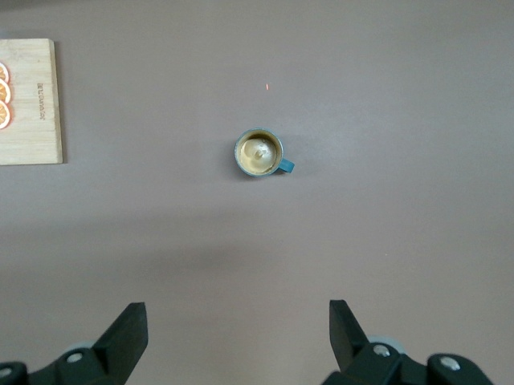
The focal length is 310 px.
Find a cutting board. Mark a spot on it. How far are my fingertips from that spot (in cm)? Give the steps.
Where the fingertips would meet: pixel (238, 306), depth: about 16.4 cm
Cutting board: pixel (29, 98), depth: about 59.8 cm
Forward = object depth - fingertip depth = 59.8 - 16.4 = 43.4 cm
Right of the fingertips: about -43.6 cm
Down from the fingertips: about -24.6 cm
Straight-line distance = sqrt(forward^2 + right^2 + down^2) = sqrt(43.4^2 + (-43.6)^2 + (-24.6)^2) = 66.3 cm
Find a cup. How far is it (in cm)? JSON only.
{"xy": [259, 150], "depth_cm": 61.2}
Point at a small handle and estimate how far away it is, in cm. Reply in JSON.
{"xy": [286, 166], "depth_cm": 58.0}
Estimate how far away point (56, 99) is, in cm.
60.6
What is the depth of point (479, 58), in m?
0.59
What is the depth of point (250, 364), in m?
0.65
